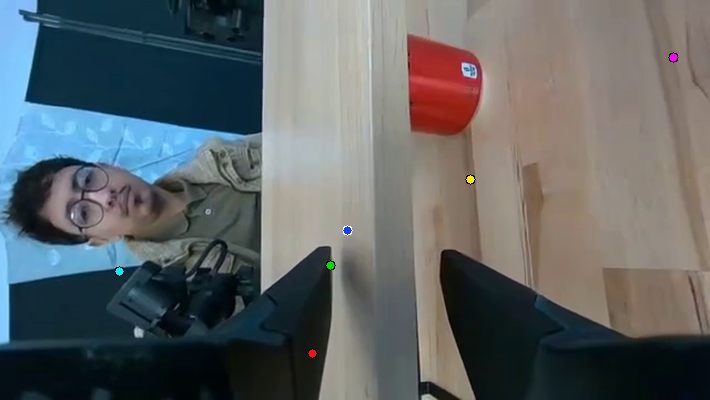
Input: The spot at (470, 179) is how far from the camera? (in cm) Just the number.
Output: 27.8
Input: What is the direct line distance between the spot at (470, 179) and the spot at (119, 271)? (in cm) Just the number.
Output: 179.0
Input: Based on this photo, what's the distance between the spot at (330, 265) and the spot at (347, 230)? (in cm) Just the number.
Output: 1.4
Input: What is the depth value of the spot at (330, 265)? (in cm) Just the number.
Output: 9.4
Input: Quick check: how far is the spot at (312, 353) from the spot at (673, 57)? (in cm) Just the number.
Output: 19.4
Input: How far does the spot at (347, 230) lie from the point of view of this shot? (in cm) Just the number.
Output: 10.4
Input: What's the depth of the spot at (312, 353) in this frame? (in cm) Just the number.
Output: 7.6
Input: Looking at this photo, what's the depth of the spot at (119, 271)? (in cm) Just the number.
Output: 158.9
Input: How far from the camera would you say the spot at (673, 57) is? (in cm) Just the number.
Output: 15.7
